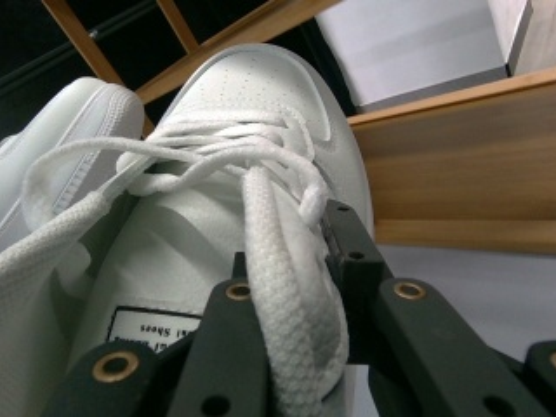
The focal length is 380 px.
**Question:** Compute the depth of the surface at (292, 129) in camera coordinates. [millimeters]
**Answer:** 160 millimeters.

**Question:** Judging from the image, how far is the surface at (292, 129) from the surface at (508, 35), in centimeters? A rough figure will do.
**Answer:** 198 centimeters.

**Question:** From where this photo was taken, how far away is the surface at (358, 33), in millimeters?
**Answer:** 1814 millimeters.

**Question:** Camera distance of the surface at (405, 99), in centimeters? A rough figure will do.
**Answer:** 193 centimeters.

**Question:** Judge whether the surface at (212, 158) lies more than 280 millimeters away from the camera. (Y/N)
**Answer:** N.

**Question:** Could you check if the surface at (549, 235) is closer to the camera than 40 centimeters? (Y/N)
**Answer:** Y.

